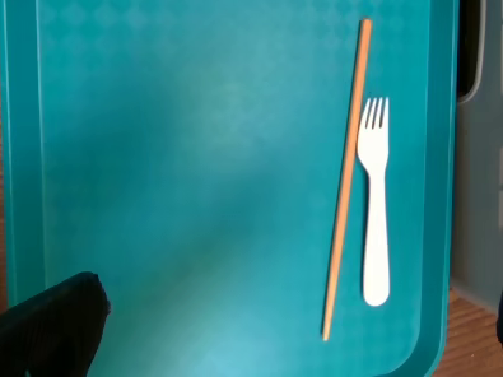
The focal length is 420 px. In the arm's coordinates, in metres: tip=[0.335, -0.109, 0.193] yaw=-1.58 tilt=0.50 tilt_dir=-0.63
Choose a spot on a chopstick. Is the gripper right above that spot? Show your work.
Chopstick: pixel (359, 75)
Where the gripper would land: (214, 183)
Gap right in the picture ≈ 0.104 m
Gap up in the picture ≈ 0.077 m
Picture right, in the arm's axes = (cos(yaw), sin(yaw)) = (cos(-1.58), sin(-1.58)) = (-0.009, -1.000)
Picture up, in the arm's axes = (-sin(yaw), cos(yaw)) = (1.000, -0.009)
Move = gap right * picture right + gap up * picture up = 0.104 * (-0.009, -1.000) + 0.077 * (1.000, -0.009) = (0.076, -0.105) m
Target = tip + move = (0.335, -0.109) + (0.076, -0.105) = (0.411, -0.214) m
Distance to move = sqrt(0.076^2 + (-0.105)^2) = 0.130 m
Lined up (within 0.02 m)? 0.130 >= 0.02, so no
